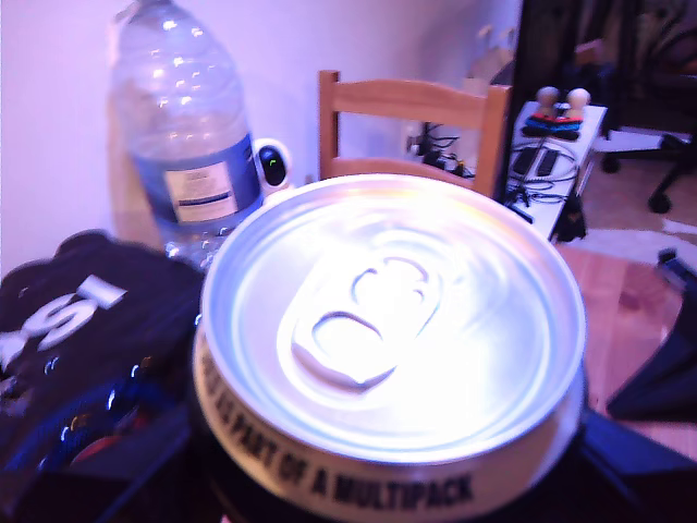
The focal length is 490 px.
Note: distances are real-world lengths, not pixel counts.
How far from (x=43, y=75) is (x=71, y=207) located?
149 millimetres

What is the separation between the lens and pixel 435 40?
138.1cm

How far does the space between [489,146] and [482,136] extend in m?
0.02

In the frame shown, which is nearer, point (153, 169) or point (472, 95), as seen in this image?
point (153, 169)

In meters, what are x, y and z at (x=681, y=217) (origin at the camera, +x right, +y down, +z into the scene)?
(1.290, -0.200, 1.964)

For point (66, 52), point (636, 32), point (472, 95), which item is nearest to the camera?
point (66, 52)

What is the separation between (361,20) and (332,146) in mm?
329

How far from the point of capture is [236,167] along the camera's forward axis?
615 mm

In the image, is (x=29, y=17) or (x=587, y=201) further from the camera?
(x=587, y=201)

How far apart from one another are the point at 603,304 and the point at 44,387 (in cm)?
57.2

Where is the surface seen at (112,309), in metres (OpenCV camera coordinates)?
(-0.223, 0.039, 0.453)

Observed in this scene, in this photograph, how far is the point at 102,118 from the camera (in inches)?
23.60

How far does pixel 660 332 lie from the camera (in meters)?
0.54

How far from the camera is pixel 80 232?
0.57m

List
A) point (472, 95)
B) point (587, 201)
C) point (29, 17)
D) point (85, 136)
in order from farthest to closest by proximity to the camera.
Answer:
point (587, 201), point (472, 95), point (85, 136), point (29, 17)

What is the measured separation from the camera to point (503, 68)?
1552 mm

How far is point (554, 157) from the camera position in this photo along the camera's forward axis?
1617mm

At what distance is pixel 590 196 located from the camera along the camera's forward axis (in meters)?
2.13

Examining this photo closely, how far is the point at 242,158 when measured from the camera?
0.62m

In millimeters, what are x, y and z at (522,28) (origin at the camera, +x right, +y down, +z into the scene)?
(392, -563, 1168)

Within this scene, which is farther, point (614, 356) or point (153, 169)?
point (153, 169)

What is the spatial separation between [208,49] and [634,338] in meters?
0.57

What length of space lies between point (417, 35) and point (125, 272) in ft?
3.49
